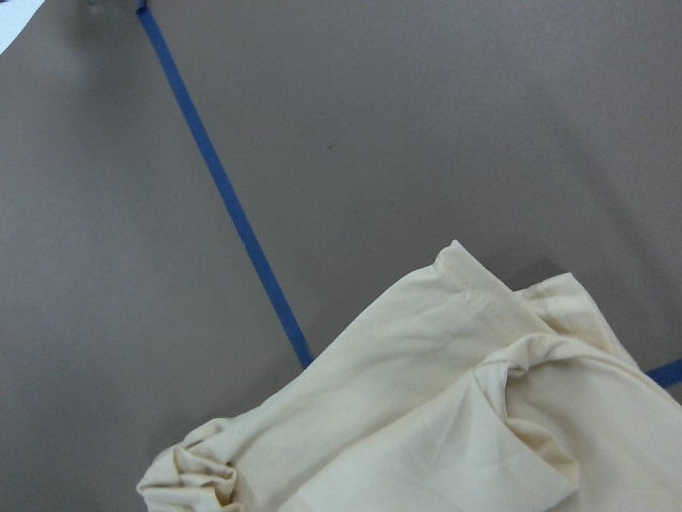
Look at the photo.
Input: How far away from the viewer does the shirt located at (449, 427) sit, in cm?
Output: about 24.3 cm
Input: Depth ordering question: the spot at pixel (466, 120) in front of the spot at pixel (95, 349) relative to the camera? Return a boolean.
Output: true
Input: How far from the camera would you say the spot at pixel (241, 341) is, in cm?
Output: about 30.9 cm
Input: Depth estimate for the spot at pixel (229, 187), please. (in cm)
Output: about 31.3 cm
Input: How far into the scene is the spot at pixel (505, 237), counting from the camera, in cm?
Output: about 25.4 cm
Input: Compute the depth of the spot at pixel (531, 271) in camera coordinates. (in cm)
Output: about 24.9 cm
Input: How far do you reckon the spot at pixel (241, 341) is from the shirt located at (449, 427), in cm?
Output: about 13.7 cm
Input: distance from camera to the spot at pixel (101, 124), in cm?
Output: about 34.9 cm
